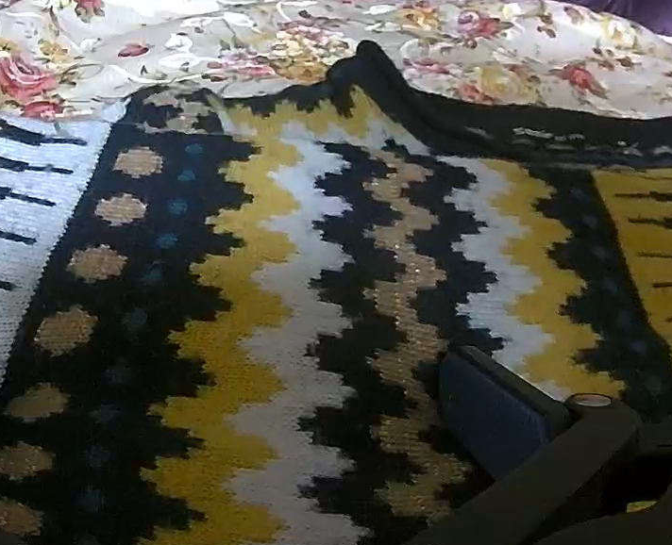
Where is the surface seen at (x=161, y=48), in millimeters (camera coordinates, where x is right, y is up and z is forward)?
(-70, 92, 273)

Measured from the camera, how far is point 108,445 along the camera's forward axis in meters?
0.116

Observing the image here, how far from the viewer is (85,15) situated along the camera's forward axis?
286mm

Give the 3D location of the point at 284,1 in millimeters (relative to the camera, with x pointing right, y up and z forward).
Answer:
(-23, 136, 336)

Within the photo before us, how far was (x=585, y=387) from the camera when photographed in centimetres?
14.3

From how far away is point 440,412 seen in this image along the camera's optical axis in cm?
13.3

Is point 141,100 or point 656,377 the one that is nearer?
point 656,377

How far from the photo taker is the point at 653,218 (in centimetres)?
19.2

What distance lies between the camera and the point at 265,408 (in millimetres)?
128

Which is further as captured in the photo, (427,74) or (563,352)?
(427,74)

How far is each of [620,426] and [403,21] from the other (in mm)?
291

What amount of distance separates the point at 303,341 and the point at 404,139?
0.112 metres

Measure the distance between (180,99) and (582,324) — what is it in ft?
0.485

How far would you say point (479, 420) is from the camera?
0.392 ft

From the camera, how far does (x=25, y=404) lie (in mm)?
118

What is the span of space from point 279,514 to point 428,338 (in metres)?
0.052

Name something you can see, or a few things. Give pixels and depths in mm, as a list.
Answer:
- small knit sweater [297,287]: 151 mm

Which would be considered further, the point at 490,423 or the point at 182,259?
the point at 182,259
